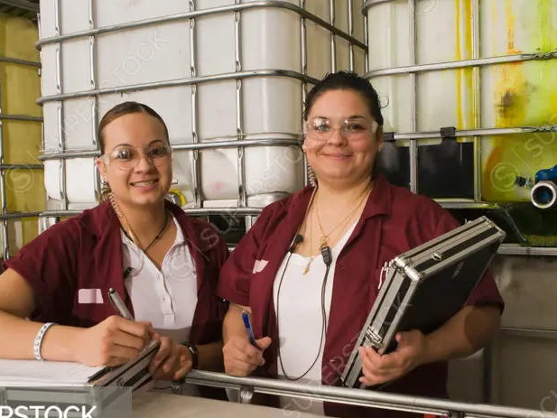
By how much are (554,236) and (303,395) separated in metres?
0.87

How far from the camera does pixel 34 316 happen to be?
1443 mm

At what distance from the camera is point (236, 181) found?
1.98m

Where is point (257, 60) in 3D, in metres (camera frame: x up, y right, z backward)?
(0.49, -0.07, -1.93)

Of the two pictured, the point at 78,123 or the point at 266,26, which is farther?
the point at 78,123

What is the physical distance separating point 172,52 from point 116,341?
50.1 inches

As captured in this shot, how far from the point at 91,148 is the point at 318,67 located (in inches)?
36.0

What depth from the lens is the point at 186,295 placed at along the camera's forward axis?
1552 millimetres

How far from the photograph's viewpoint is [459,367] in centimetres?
159

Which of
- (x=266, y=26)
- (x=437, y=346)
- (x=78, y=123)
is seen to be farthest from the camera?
(x=78, y=123)

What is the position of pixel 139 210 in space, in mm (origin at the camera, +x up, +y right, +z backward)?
(-5, -365, -1557)

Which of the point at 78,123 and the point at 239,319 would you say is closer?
the point at 239,319

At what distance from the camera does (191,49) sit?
6.65 ft

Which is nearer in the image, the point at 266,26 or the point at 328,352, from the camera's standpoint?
the point at 328,352

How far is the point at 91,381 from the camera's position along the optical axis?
99cm

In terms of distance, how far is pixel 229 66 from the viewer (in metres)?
1.98

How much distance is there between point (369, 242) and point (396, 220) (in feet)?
0.27

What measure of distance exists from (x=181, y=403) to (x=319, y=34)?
1489mm

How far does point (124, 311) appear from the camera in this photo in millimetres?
1259

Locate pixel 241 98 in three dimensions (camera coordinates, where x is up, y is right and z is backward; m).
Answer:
(0.37, -0.12, -1.97)

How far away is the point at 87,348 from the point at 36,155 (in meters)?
2.14

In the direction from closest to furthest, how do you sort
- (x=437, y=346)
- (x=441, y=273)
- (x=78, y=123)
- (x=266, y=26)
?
(x=441, y=273) → (x=437, y=346) → (x=266, y=26) → (x=78, y=123)

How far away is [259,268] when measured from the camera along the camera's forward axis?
4.73 ft
